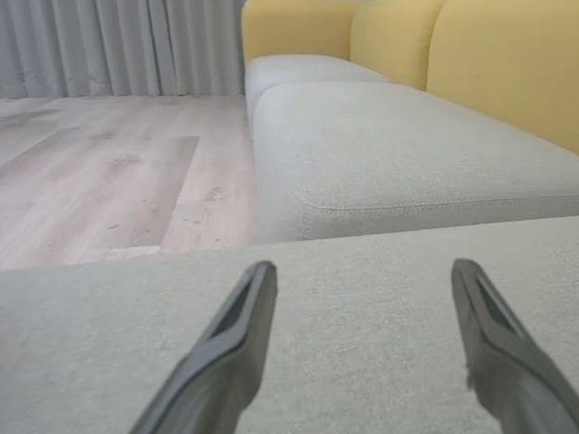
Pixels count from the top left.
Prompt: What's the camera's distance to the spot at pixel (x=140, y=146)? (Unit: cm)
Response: Roughly 218.6 centimetres.

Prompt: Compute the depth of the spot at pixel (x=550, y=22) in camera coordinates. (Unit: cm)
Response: Roughly 88.7 centimetres from the viewpoint.

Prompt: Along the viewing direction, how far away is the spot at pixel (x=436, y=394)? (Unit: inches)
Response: Somewhere near 8.0 inches.

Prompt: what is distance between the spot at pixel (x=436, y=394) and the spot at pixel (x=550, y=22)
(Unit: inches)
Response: I'd say 38.3 inches.

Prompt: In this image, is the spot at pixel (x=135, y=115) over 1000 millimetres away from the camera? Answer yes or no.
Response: yes

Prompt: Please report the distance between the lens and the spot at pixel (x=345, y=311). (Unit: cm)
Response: The depth is 27.2 centimetres.

